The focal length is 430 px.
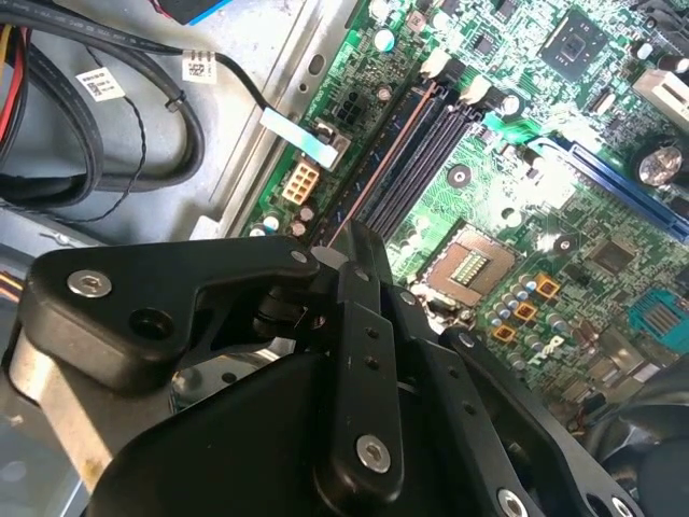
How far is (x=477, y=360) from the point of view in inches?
4.29

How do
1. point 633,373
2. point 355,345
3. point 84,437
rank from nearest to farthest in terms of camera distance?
point 84,437
point 355,345
point 633,373

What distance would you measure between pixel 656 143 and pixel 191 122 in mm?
222

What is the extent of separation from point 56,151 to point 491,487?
0.234m

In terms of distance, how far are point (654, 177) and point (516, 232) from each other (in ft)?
0.228

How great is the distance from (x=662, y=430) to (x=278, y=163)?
22.5 cm

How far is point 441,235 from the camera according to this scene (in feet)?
0.745

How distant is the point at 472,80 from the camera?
188 mm

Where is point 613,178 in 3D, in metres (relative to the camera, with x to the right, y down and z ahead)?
(0.130, -0.038, 0.204)

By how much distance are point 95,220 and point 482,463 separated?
229 millimetres

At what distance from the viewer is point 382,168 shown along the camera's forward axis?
0.571ft

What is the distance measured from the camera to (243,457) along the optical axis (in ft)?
0.200

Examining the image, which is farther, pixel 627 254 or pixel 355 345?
pixel 627 254

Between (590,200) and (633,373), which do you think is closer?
(590,200)

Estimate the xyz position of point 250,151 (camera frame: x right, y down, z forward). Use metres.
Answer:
(-0.047, -0.054, 0.215)

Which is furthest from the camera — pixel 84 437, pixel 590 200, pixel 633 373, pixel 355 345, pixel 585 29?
pixel 633 373

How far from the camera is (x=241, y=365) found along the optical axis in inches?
10.95

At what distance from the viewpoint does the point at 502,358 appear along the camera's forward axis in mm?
269

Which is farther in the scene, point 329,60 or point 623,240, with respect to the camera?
point 623,240

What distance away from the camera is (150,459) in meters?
0.055

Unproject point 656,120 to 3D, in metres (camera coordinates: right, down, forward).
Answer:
(0.149, -0.066, 0.201)

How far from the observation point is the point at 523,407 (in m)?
0.097

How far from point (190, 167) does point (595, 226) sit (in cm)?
21.5
